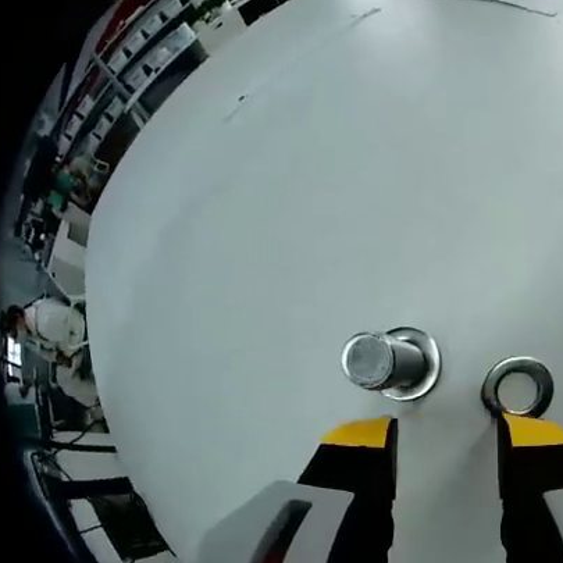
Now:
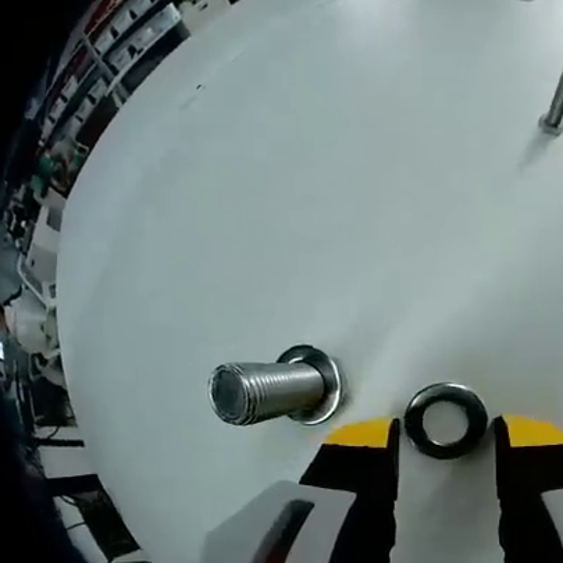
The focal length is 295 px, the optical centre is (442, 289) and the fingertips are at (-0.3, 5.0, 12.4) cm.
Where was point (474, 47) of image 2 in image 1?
[513, 65]
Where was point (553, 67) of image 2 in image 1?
out of view
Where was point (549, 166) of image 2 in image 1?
out of view
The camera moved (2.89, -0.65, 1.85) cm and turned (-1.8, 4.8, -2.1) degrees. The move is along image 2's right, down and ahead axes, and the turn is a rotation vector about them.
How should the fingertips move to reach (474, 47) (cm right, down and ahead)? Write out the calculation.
Same point in image 1: (513, 65)
Lens distortion: too large to triangulate
Depth ≈ 18.7 cm
Right of the camera ≈ 2.8 cm
Down from the camera ≈ -20.6 cm
Offset = (right, down, depth) - fingertips = (2.8, -20.6, 18.7) - (-0.3, 5.0, 12.4) = (3.1, -25.6, 6.3) cm
Between the fingers? no
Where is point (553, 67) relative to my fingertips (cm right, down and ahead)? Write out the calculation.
Same point in image 1: out of view, so can't triangulate
Depth ≈ 18.0 cm
Right of the camera ≈ 9.3 cm
Down from the camera ≈ -18.5 cm
Offset = (right, down, depth) - fingertips = (9.3, -18.5, 18.0) - (-0.3, 5.0, 12.4) = (9.6, -23.5, 5.6) cm
Between the fingers? no
